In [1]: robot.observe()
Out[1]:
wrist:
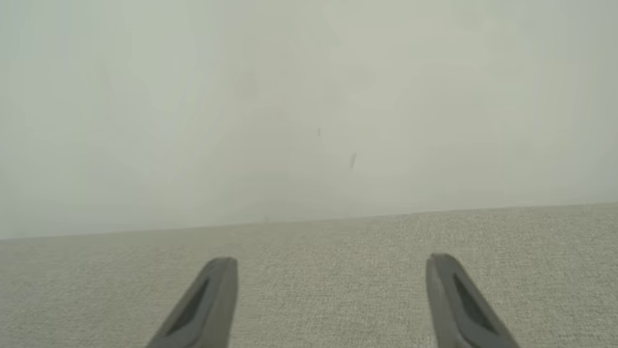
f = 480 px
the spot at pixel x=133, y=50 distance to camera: 56 cm
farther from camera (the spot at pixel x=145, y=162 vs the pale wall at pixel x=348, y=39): the spot at pixel x=145, y=162
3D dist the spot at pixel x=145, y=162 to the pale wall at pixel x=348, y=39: 29 cm
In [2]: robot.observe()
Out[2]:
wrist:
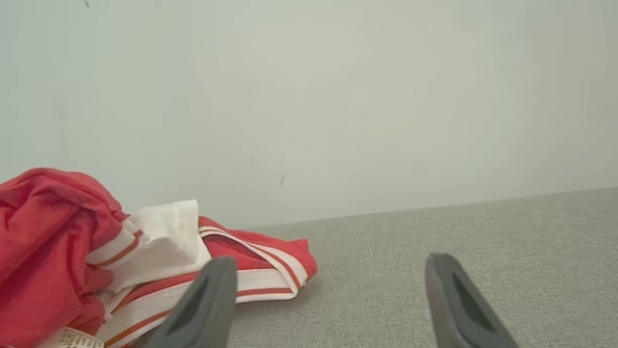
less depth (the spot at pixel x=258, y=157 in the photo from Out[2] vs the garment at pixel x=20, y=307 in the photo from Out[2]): the garment at pixel x=20, y=307 in the photo from Out[2]
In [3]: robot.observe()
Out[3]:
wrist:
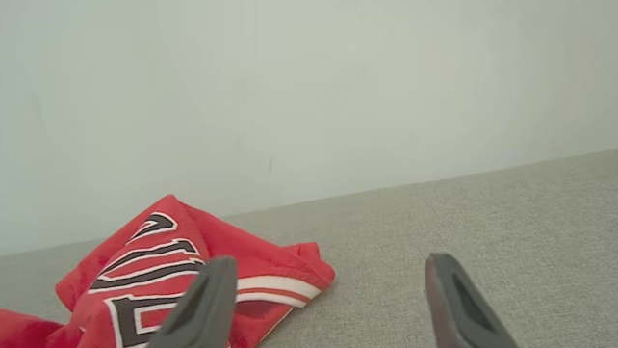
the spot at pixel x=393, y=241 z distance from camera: 34 cm
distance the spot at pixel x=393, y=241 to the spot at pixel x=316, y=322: 10 cm
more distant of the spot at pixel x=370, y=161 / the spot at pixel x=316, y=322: the spot at pixel x=370, y=161
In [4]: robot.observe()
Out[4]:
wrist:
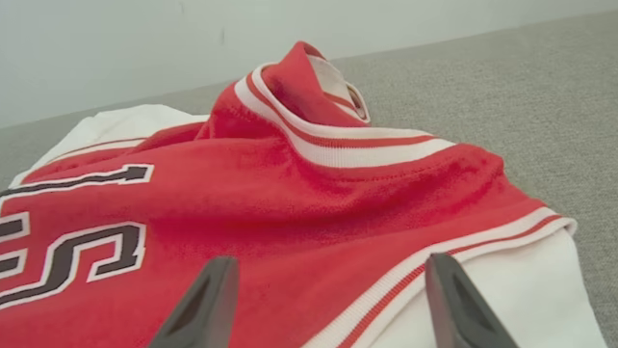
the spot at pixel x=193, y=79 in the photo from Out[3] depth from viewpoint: 61 cm
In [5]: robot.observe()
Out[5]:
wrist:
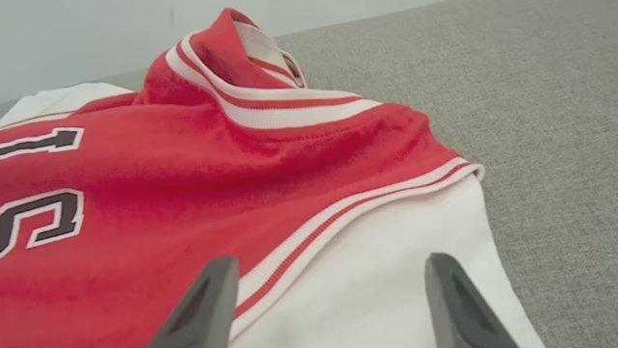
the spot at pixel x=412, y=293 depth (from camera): 15 cm
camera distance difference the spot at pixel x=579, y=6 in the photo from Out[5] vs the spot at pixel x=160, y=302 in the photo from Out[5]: 17 cm
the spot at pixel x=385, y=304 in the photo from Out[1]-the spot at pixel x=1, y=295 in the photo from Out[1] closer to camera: the spot at pixel x=385, y=304 in the photo from Out[1]
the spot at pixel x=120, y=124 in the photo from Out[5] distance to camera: 20 cm
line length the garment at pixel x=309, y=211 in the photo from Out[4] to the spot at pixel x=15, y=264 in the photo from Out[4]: 11 cm
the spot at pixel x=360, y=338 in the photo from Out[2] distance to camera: 28 cm
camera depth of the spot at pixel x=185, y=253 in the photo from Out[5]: 17 cm
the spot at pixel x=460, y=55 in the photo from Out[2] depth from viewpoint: 57 cm
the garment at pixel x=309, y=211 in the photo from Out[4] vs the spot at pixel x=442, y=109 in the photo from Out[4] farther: the spot at pixel x=442, y=109 in the photo from Out[4]
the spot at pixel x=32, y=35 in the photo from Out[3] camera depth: 61 cm
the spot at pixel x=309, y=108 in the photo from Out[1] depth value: 53 cm
